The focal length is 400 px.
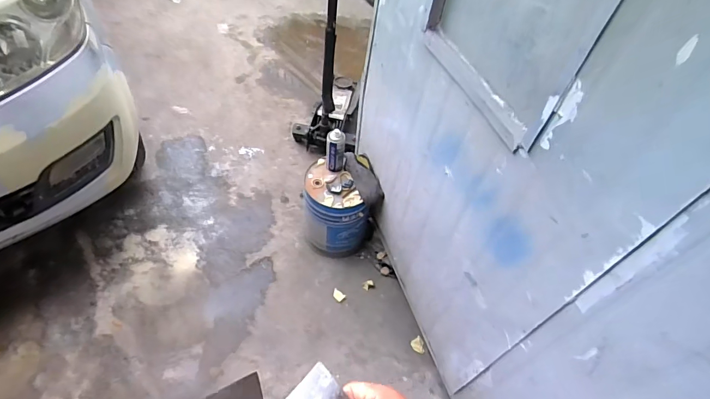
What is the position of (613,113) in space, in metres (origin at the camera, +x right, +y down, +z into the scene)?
(0.362, -0.121, 0.591)

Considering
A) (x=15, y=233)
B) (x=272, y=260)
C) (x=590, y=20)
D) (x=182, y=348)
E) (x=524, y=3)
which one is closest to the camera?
(x=590, y=20)

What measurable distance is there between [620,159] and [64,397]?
1.701 metres

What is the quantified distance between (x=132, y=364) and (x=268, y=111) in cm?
161.4

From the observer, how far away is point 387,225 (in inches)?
62.43

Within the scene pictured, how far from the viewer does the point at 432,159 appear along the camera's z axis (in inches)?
44.60

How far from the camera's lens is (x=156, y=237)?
1.768m

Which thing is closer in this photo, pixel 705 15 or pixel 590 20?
pixel 705 15

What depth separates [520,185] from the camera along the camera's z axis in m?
0.813

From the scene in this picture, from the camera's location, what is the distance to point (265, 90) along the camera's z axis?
2636 millimetres

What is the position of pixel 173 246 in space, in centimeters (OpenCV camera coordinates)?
(-80.8, 21.1, 174.9)

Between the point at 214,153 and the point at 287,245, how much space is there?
28.33 inches

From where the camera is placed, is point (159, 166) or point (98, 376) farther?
point (159, 166)

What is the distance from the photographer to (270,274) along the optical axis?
172.4 centimetres

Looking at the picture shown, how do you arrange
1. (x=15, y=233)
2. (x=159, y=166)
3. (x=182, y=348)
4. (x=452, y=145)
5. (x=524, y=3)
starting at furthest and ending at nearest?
(x=159, y=166) → (x=182, y=348) → (x=15, y=233) → (x=452, y=145) → (x=524, y=3)

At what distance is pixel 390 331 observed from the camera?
1655mm

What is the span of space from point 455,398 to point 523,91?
986 mm

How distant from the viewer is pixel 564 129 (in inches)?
26.66

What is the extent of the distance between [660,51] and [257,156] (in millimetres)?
1834

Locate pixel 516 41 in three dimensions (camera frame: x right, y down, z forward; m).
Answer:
(0.298, -0.294, 0.775)

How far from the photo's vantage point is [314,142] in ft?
7.314

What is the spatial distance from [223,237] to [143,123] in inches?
36.11

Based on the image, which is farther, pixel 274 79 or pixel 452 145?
pixel 274 79
